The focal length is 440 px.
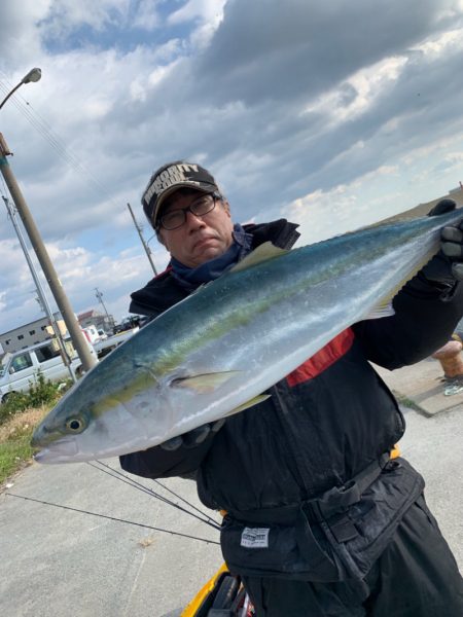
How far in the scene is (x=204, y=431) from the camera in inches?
70.3

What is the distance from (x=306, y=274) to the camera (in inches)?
77.8

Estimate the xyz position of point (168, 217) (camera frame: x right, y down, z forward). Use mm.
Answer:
(-353, -509, 2451)

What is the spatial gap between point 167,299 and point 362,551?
148 centimetres

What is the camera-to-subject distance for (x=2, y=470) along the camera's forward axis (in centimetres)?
864

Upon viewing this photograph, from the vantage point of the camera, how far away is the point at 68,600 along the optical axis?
3.96m

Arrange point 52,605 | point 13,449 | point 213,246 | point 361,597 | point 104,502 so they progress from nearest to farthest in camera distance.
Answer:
point 361,597 → point 213,246 → point 52,605 → point 104,502 → point 13,449

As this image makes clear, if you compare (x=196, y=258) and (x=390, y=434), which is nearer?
(x=390, y=434)

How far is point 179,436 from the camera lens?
1.80 m

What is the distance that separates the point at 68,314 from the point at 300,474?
11667 mm

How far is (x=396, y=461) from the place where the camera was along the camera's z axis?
2.11 metres

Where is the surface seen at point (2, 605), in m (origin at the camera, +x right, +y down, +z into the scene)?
(-2.21, 2.87, 4.25)

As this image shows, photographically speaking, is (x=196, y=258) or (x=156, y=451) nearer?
(x=156, y=451)

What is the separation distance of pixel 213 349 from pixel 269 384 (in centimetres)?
26

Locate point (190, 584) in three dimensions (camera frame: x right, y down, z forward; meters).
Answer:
(-0.34, 2.30, 3.65)

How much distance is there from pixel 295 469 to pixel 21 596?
395 centimetres

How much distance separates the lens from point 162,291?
2.39 m

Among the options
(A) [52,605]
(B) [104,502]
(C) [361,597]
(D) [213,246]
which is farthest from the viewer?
(B) [104,502]

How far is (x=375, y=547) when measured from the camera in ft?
5.98

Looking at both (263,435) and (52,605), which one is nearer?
(263,435)

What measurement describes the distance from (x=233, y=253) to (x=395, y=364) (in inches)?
40.1

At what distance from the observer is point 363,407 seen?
1984 mm

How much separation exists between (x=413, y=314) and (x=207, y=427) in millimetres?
1087
